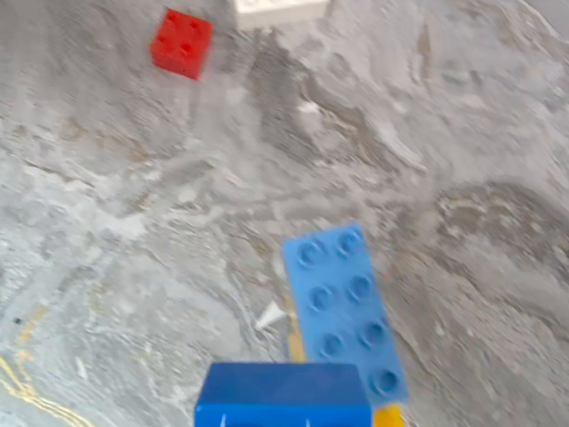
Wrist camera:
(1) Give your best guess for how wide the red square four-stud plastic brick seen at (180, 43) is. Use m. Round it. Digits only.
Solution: 0.03
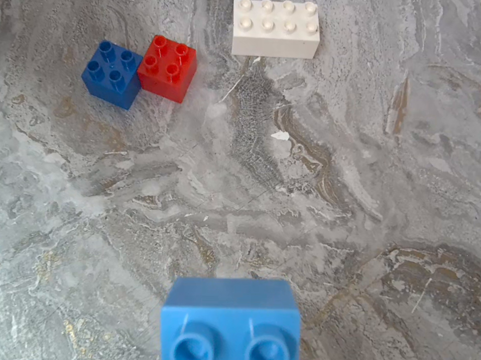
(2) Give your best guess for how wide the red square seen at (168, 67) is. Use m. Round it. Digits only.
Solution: 0.03
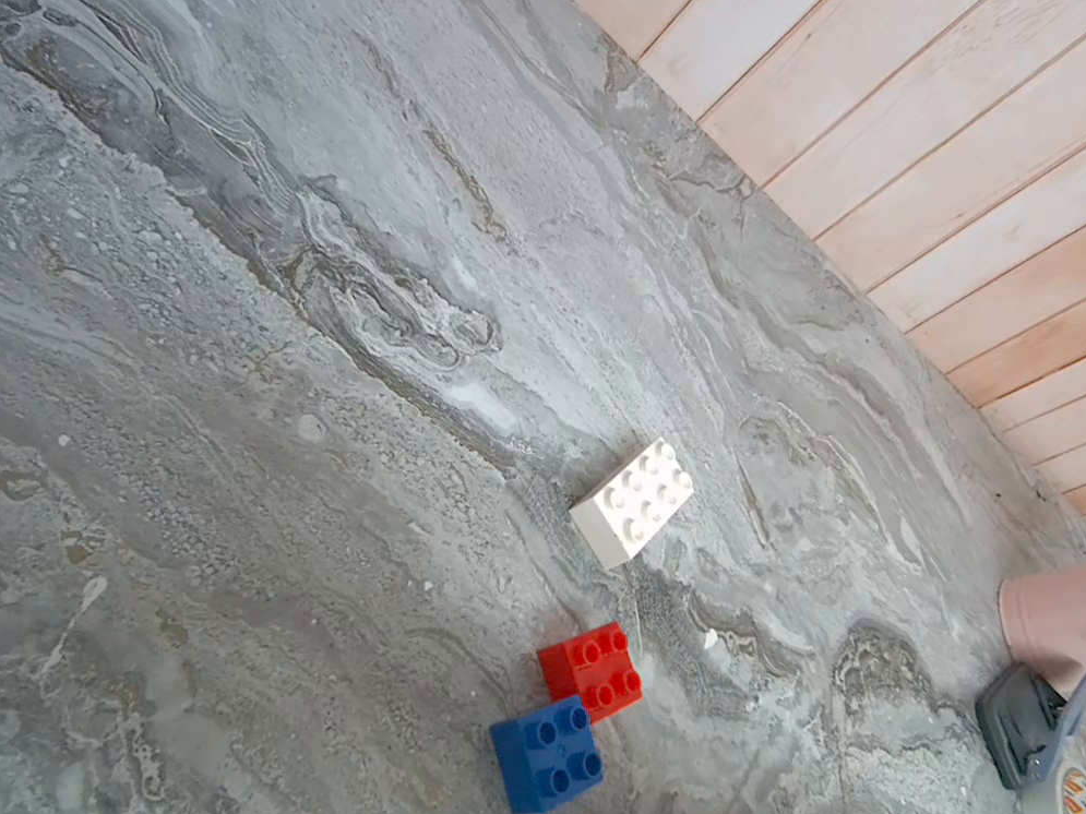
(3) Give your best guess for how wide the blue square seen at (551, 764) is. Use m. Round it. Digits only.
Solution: 0.04
